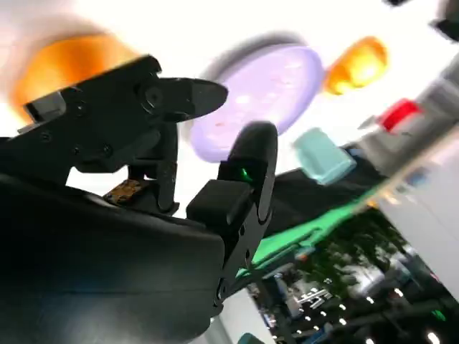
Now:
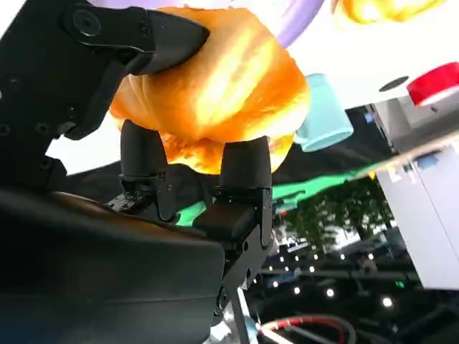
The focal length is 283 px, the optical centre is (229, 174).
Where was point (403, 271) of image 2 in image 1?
[437, 298]
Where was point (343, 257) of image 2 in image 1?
[370, 301]
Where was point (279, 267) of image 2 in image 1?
[308, 328]
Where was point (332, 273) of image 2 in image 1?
[364, 320]
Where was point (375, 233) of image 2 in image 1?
[392, 263]
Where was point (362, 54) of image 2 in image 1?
[340, 108]
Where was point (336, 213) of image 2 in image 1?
[349, 252]
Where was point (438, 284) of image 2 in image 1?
out of view
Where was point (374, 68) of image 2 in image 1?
[350, 115]
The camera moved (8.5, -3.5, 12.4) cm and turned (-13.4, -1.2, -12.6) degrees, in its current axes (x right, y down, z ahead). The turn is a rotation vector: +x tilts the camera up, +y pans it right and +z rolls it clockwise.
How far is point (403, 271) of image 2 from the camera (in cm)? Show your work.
Match in image 1: (437, 298)
Lens distortion: small
Without the rotation = (437, 298) rotated by (13.4, 1.2, 12.6) degrees = (405, 266)
Disparity in y = 266 - 271 = -5 px, too small to triangulate
Depth by eye ≈ 409.8 cm
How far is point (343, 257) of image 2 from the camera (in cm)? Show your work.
Match in image 1: (370, 301)
Lens distortion: small
Without the rotation = (370, 301) rotated by (13.4, 1.2, 12.6) degrees = (343, 255)
Disparity in y = 255 - 257 = -2 px, too small to triangulate
Depth by eye ≈ 462.2 cm
